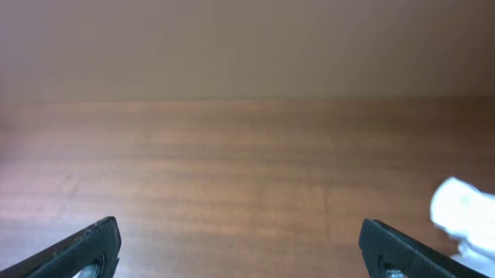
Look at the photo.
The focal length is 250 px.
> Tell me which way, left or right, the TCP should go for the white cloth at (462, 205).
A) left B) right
B
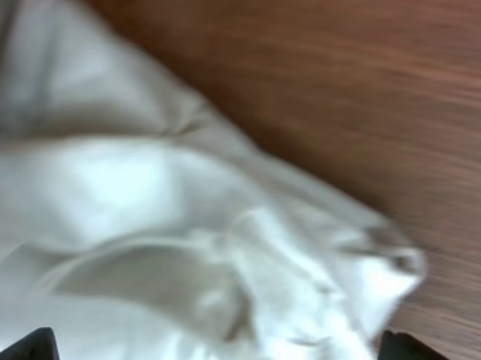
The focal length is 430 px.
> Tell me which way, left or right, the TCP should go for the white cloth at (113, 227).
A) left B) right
A
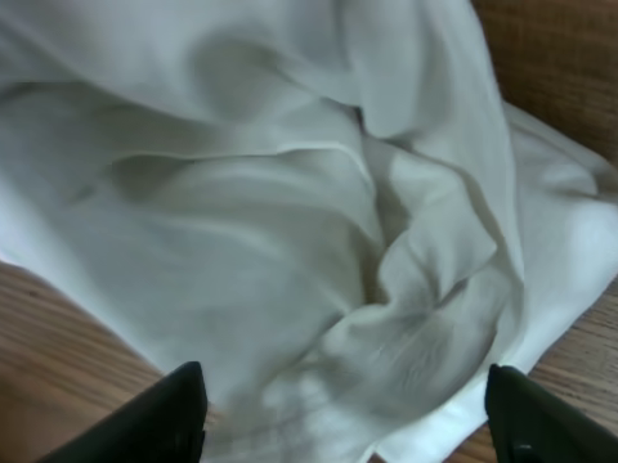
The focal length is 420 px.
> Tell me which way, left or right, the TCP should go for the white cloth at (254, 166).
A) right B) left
B
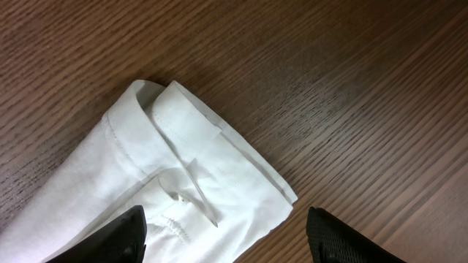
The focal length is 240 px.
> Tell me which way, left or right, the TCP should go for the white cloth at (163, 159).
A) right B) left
B
